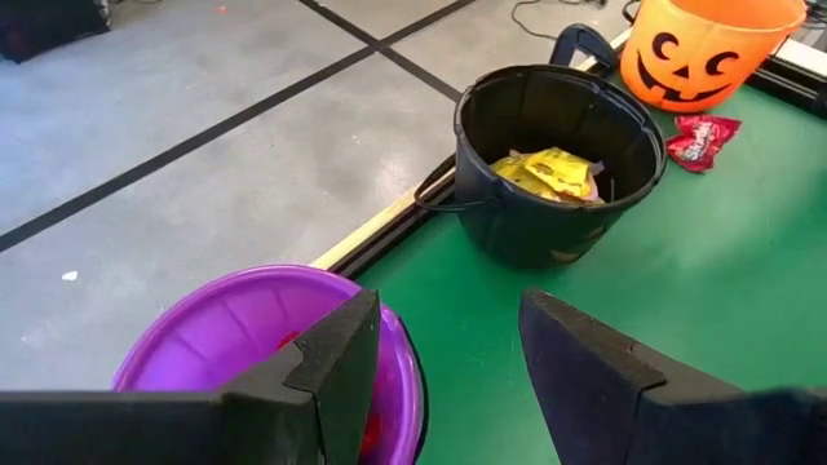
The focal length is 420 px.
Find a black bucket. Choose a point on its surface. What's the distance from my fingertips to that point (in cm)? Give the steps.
Where the fingertips would meet: at (455, 309), depth ≈ 11.0 cm
Black bucket: at (538, 107), depth ≈ 42.5 cm
Forward = object depth − fingertip depth = 42.5 − 11.0 = 31.5 cm
Right of the fingertips ≈ 11.4 cm
Down from the fingertips ≈ -15.0 cm
Total distance = √(forward² + right² + down²) = √(31.5² + 11.4² + (-15.0)²) = 36.7 cm
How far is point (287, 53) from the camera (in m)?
2.06
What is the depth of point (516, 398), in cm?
35.6
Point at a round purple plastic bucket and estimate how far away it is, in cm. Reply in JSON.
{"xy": [222, 330], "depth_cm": 27.6}
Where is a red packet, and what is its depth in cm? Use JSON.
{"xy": [707, 131], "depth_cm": 50.8}
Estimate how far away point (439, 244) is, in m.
0.44
